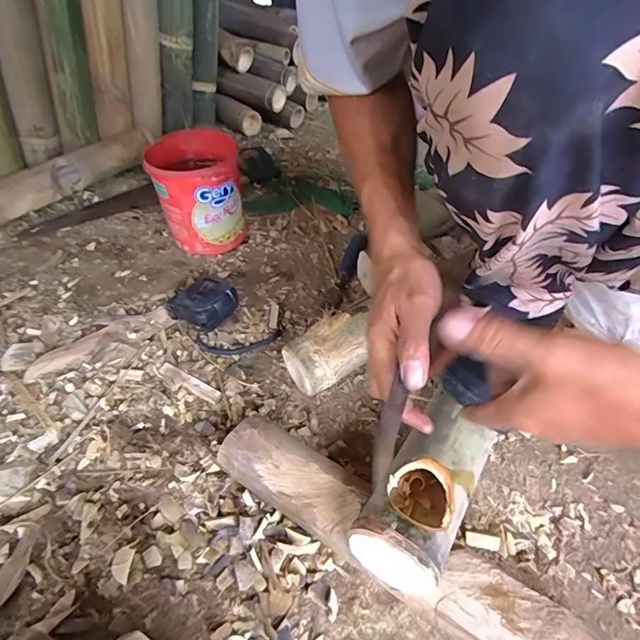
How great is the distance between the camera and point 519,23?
5.96 inches

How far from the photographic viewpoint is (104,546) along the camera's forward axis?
0.392 m

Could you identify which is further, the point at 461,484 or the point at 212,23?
the point at 212,23

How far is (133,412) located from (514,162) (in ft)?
1.548

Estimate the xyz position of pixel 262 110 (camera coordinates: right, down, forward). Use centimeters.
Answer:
(-14.2, -51.5, 100.4)

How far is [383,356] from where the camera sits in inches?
12.32

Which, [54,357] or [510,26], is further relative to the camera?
[54,357]

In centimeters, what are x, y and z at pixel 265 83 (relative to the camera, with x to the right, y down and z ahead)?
(-13.0, -56.7, 98.1)

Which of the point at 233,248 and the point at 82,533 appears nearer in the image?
the point at 82,533

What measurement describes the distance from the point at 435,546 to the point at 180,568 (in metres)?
0.239

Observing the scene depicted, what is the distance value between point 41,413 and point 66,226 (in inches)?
14.67

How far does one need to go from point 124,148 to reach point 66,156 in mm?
120

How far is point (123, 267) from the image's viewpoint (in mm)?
668

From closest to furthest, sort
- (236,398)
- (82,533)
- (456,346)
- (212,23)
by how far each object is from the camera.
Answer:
(456,346) → (82,533) → (236,398) → (212,23)

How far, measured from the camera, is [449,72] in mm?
182

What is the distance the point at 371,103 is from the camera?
1.213 feet

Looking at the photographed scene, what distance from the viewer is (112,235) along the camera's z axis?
28.83 inches

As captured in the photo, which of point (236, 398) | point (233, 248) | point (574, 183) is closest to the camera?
point (574, 183)

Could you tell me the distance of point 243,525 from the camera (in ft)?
1.282

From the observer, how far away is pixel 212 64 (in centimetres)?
97.0

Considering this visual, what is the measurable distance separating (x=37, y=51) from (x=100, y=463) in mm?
724

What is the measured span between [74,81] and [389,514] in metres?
0.902

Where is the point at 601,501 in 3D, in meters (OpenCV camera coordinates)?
(0.304, 0.196, 0.443)
